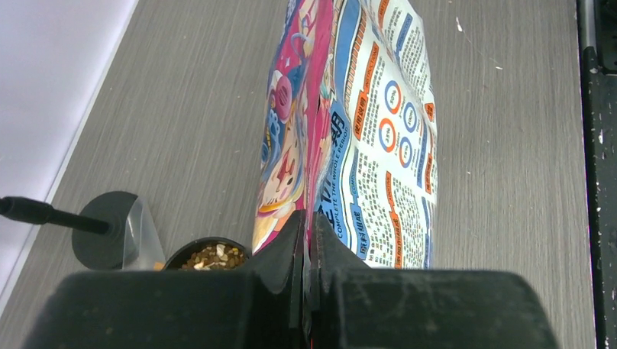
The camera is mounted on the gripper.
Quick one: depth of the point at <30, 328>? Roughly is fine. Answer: 0.43 m
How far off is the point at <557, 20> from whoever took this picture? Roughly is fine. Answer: 0.45 m
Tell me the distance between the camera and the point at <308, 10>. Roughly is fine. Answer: 0.19 m
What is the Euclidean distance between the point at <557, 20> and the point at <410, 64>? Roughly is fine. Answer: 0.32 m
